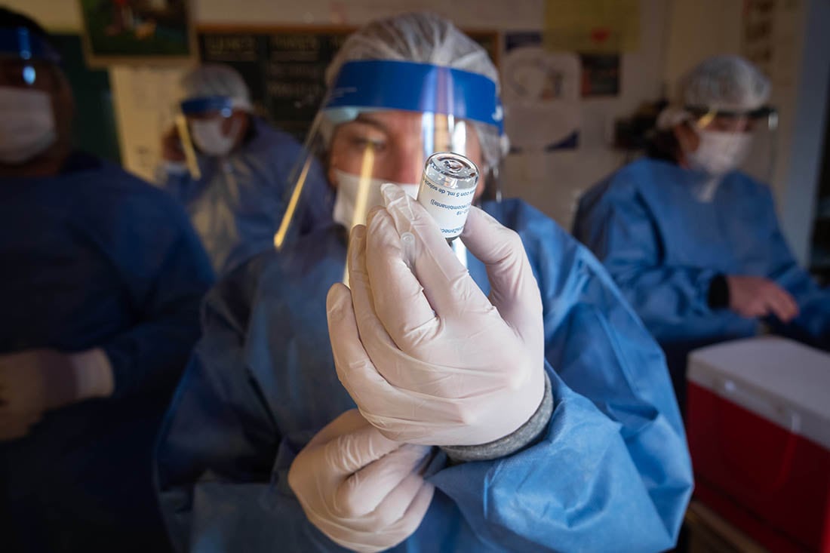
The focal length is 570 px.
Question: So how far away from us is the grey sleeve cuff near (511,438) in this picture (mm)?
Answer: 411 mm

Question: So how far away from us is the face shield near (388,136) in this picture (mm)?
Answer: 496 mm

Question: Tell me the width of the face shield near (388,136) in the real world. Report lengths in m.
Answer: 0.235 m

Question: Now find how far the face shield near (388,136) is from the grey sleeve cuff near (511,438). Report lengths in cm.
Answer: 27.0 cm

